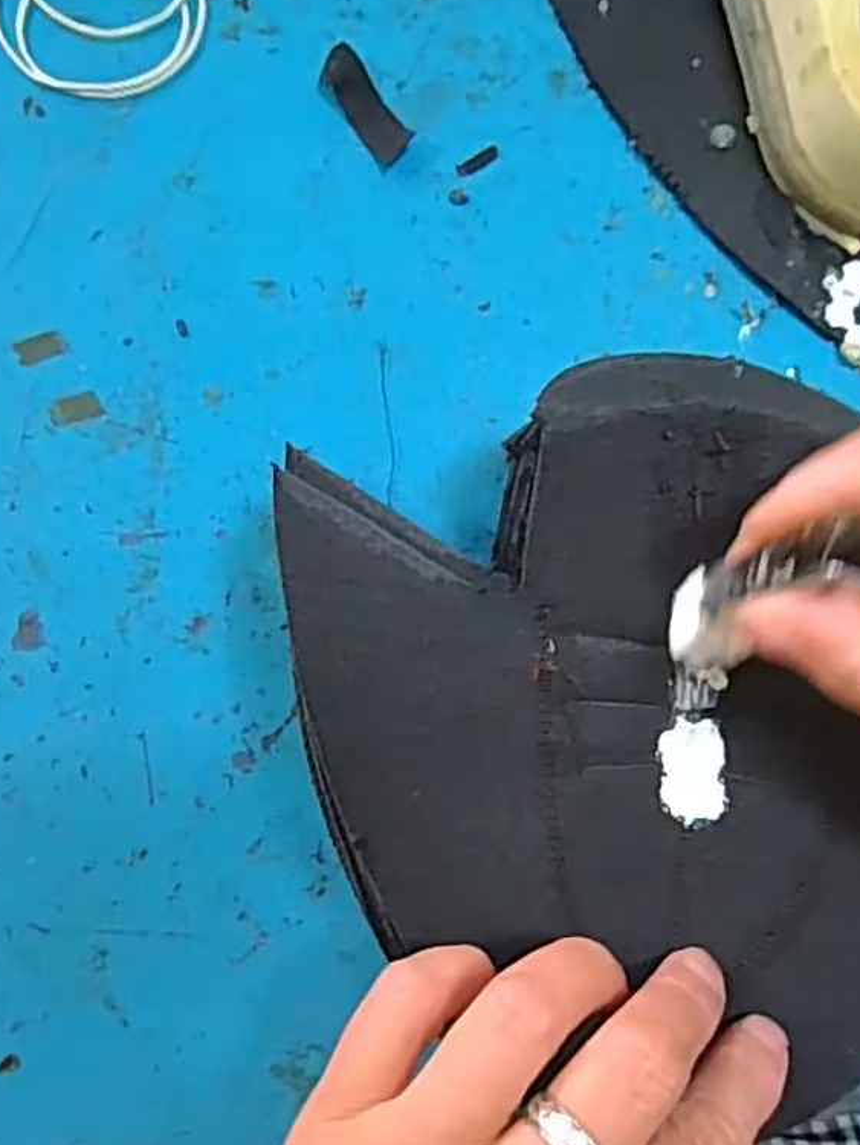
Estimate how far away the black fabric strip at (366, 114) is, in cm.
27.8
